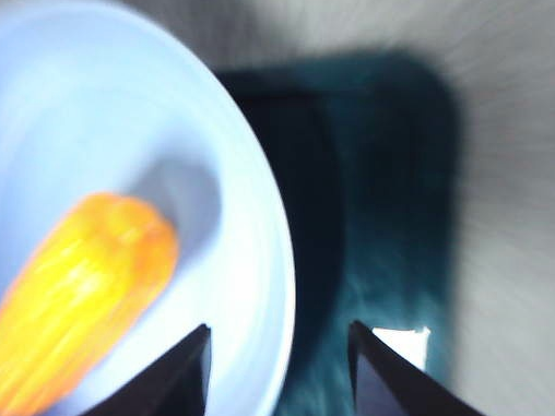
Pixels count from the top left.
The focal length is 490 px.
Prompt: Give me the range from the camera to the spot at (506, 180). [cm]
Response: 15.0 cm

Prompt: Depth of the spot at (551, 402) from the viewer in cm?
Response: 15.1 cm

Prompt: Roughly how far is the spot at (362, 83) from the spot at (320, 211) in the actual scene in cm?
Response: 4.6 cm

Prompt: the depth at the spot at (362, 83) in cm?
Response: 16.4 cm

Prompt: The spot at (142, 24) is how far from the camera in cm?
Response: 16.4 cm

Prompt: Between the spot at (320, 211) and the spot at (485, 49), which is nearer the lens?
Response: the spot at (485, 49)

